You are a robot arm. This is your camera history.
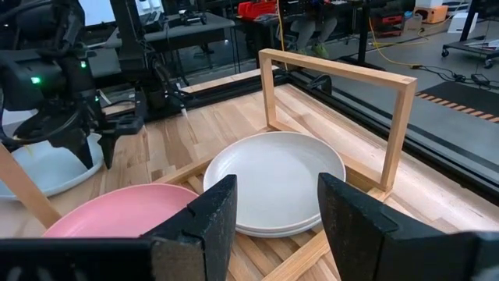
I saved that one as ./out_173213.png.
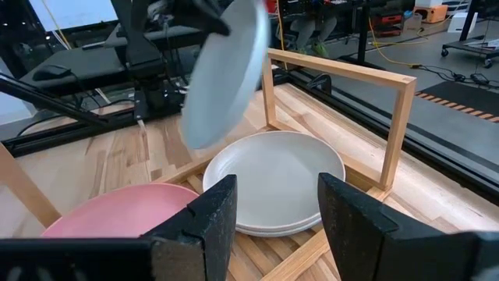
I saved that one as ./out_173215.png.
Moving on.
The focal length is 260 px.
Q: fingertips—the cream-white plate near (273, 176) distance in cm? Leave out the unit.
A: 28.9
